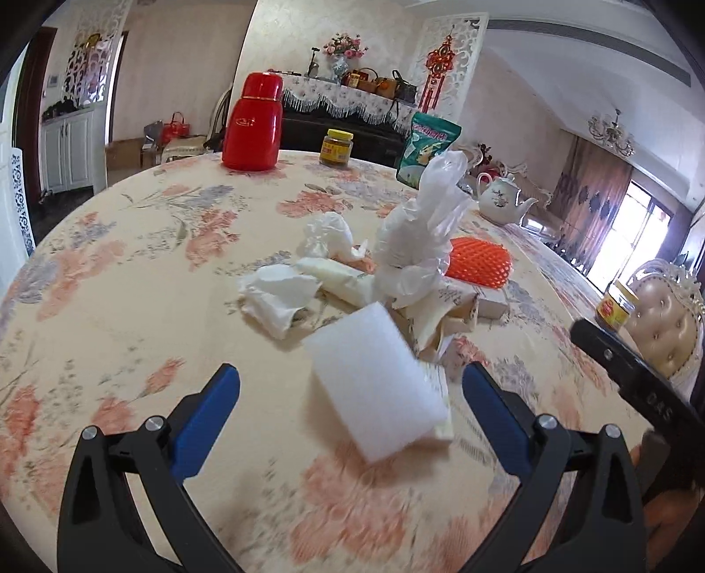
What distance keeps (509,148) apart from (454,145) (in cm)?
123.3

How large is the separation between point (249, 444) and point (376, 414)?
77mm

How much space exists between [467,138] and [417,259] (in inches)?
151.06

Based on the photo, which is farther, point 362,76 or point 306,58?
point 362,76

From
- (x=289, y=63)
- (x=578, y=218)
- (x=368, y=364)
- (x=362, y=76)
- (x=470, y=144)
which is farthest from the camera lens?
(x=578, y=218)

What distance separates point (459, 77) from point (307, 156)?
6.870ft

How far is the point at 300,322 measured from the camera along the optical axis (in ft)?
0.741

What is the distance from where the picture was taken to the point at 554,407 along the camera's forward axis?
0.206 metres

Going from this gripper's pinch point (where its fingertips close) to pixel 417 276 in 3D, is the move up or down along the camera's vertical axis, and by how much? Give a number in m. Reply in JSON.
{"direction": "up", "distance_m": 0.046}

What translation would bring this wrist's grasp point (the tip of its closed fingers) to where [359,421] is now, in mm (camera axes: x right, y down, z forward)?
(5, 37, 6)

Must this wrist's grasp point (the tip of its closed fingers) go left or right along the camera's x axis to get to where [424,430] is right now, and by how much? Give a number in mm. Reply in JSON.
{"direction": "right", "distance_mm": 42}

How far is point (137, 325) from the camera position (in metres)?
0.168

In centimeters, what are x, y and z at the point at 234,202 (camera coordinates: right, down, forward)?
(-18.5, -13.8, 38.6)

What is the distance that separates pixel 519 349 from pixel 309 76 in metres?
2.733

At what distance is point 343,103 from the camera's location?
6.684 feet

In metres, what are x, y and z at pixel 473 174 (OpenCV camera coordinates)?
(1.667, -1.587, 3.225)

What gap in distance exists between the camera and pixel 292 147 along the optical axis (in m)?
2.040

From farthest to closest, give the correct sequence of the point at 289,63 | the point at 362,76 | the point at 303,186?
the point at 362,76 → the point at 289,63 → the point at 303,186

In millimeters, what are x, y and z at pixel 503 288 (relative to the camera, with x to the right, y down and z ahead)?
(247, -4, 394)

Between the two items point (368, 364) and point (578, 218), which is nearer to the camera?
point (368, 364)

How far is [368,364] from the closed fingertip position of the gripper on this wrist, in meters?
0.018

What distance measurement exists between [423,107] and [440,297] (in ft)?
9.130

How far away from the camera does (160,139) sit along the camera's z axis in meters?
2.521

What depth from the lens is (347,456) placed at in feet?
0.470

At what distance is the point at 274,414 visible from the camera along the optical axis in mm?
154

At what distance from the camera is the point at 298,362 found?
7.59 inches
